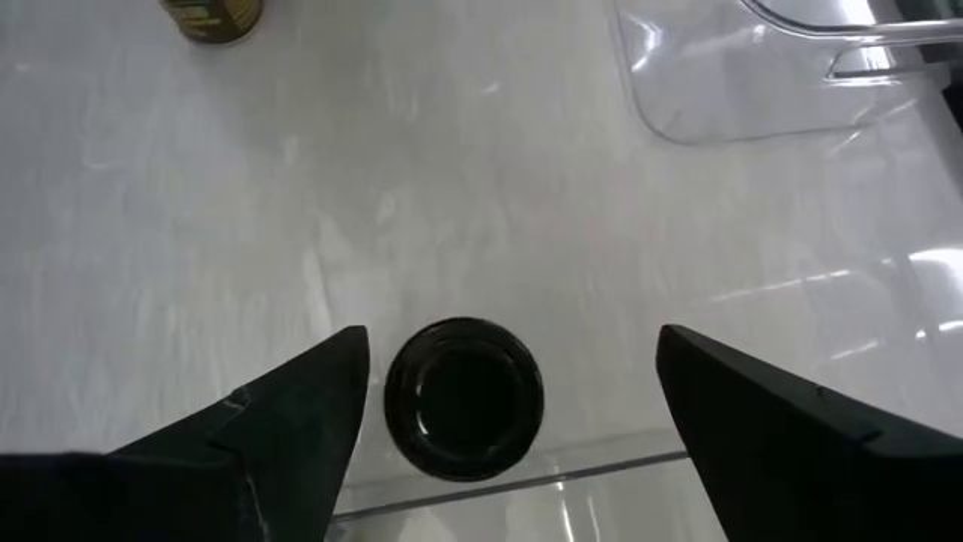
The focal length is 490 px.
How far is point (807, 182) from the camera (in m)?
0.269
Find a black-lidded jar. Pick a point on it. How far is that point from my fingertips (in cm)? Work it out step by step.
Where the fingertips would meet: pixel (525, 354), depth ≈ 10.9 cm
Black-lidded jar: pixel (462, 398), depth ≈ 13.7 cm
Ahead = object depth - fingertip depth = 13.7 - 10.9 = 2.8 cm
Right of the fingertips ≈ -1.5 cm
Down from the fingertips ≈ 1.7 cm
Distance = sqrt(ahead^2 + right^2 + down^2) = sqrt(2.8^2 + (-1.5)^2 + 1.7^2) = 3.6 cm
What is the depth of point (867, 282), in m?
0.259
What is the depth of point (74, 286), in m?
0.243
